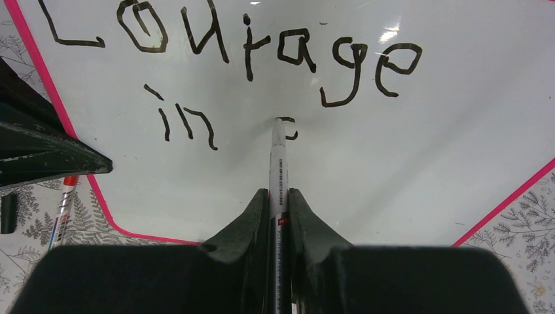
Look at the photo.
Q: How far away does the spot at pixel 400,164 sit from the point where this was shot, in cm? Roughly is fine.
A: I'd estimate 21 cm.
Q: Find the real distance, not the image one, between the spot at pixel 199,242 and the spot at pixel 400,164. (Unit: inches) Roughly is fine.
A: That's roughly 9 in.
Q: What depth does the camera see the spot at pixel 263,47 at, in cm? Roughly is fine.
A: It's 15 cm away.
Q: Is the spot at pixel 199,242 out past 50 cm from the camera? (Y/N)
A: N
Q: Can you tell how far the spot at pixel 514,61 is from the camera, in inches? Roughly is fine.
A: Estimated at 6 in.
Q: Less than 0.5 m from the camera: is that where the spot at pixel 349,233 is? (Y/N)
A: Y
